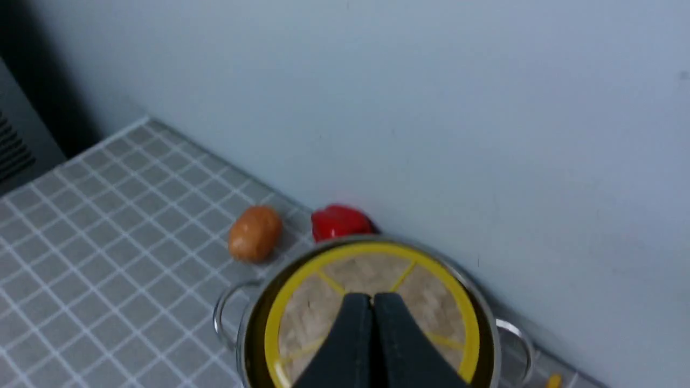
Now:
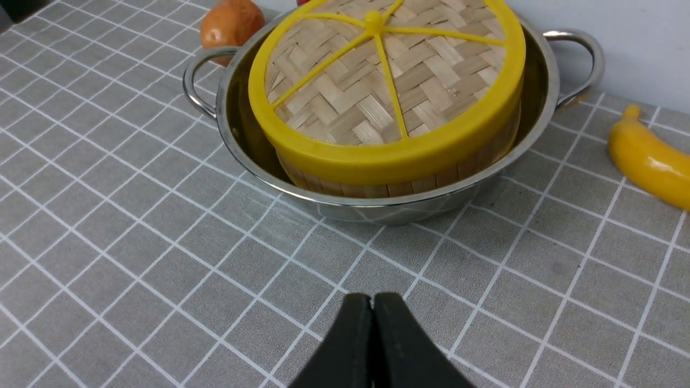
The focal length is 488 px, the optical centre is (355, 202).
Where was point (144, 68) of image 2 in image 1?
[172, 243]
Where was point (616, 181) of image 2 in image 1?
out of view
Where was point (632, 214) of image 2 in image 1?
out of view
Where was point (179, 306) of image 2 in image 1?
out of view
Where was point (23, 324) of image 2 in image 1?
out of view
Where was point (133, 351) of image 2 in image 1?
out of view
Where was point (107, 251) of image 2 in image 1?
out of view
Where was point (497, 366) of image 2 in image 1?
out of view
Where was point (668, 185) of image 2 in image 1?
out of view
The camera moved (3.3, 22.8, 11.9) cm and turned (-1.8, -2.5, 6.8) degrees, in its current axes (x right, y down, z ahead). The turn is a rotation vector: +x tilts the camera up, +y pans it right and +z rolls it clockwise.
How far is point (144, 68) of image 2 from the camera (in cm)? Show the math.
Same point in image 1: (172, 243)
Lens distortion: small
Corrected for the turn = (172, 243) rotated by (1.8, 2.5, -6.8) degrees = (201, 247)
Shift in y = 247 − 68 = 179 px
Pixels from centre = 247 − 202 = 45 px
Depth = (focal length × move down − pixels from centre × move ahead) / shift = (488 × 22.8 − 45 × 11.9) / 179 = (11126.4 − 535.5) / 179 = 10590.9 / 179 = 59.2 cm
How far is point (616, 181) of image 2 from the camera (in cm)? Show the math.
Same point in image 1: out of view, so can't triangulate
Depth by eye ≈ 39.4 cm
